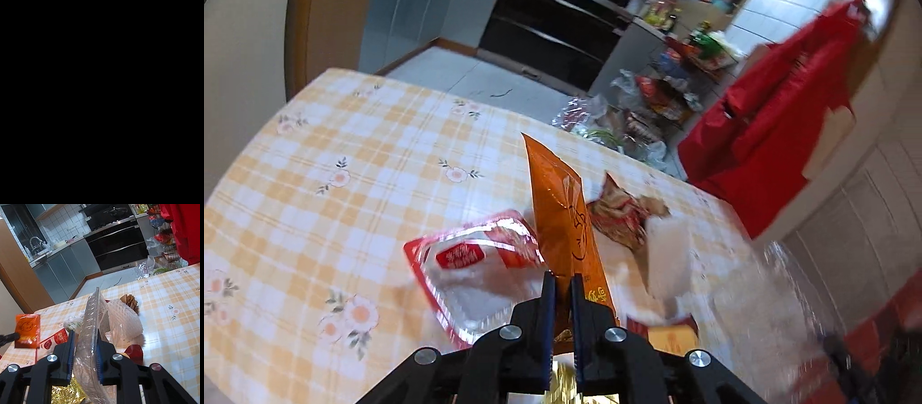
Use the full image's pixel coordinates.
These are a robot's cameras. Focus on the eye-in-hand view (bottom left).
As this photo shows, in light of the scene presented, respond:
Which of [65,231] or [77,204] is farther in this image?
[65,231]

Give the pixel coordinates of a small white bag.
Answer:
(73,322)

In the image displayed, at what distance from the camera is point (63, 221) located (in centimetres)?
226.0

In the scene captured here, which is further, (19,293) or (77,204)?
(77,204)

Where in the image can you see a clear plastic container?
[93, 335]

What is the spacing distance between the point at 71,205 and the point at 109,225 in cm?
112.4

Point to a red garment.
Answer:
(187,215)

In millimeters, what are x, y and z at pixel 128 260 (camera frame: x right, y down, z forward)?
(489, -716, 2008)

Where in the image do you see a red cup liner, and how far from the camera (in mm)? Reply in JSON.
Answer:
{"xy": [134, 351], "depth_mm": 273}

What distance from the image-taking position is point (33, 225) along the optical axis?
215.3 centimetres

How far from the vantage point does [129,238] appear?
1752mm

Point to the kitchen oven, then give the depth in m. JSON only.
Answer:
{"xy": [116, 242], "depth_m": 1.848}

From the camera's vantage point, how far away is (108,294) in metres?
0.62

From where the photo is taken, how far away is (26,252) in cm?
187.3

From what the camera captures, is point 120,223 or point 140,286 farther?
point 120,223

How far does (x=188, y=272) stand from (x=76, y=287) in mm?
1752

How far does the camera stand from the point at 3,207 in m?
1.38

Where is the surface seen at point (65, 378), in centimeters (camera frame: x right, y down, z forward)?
(-2.0, 4.7, 6.7)

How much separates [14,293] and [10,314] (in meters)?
0.20

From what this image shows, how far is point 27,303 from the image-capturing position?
3.503 ft

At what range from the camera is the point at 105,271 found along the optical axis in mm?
2222

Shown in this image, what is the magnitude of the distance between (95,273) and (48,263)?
98.2cm
